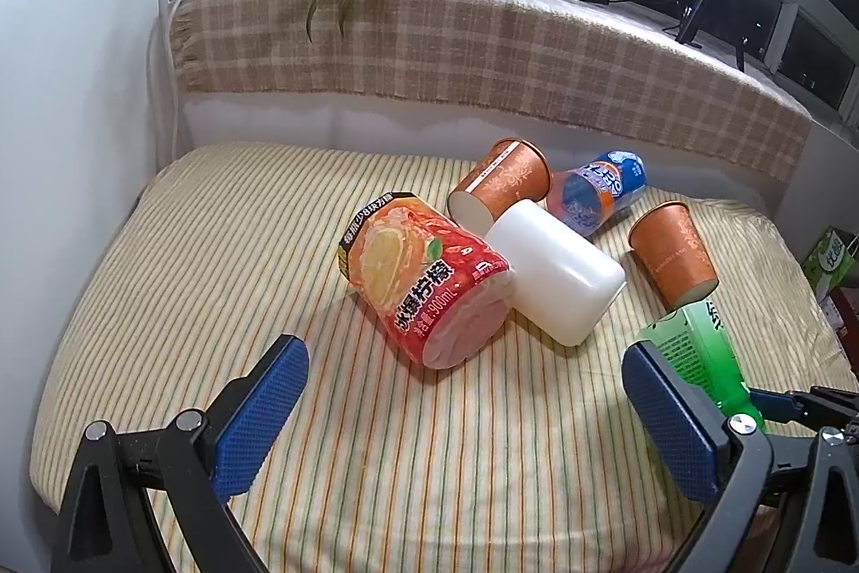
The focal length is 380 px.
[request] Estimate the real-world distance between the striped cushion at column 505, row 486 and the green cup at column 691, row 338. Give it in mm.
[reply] 139 mm
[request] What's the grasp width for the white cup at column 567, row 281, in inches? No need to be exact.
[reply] 3 in
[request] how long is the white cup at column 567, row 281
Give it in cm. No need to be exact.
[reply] 9 cm
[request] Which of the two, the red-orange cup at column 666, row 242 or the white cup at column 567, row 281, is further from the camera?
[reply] the red-orange cup
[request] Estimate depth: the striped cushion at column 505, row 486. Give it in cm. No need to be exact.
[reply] 19 cm
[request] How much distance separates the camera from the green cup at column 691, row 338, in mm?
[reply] 188 mm
